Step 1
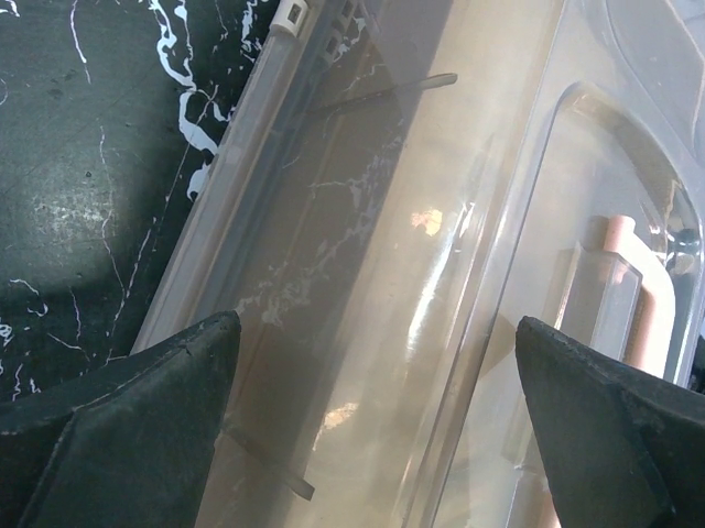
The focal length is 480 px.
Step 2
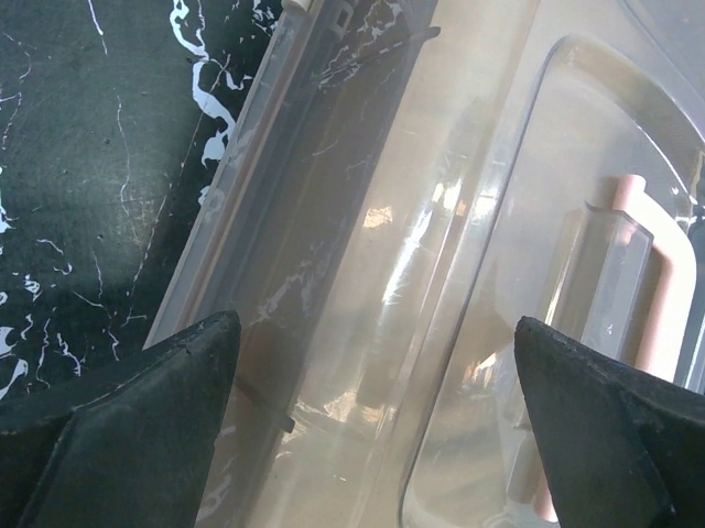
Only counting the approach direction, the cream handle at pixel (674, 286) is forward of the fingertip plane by 3.2cm.
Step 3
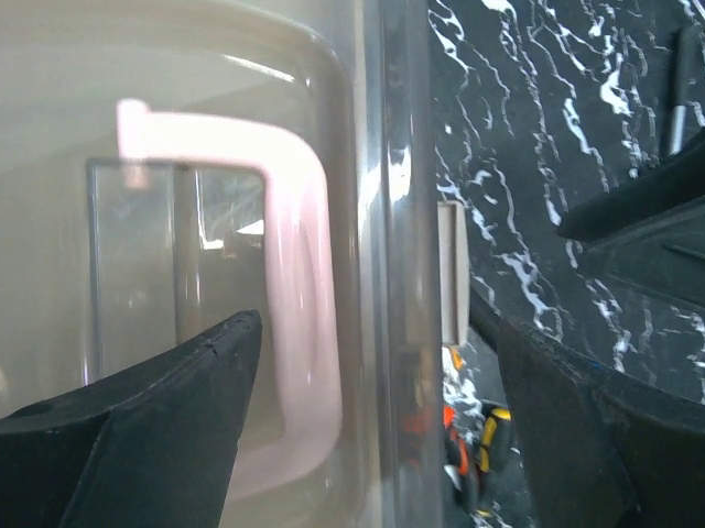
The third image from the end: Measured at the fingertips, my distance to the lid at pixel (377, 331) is 2.2cm.
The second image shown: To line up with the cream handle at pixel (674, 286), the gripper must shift right.
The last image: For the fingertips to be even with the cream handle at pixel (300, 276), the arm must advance 0.9cm.
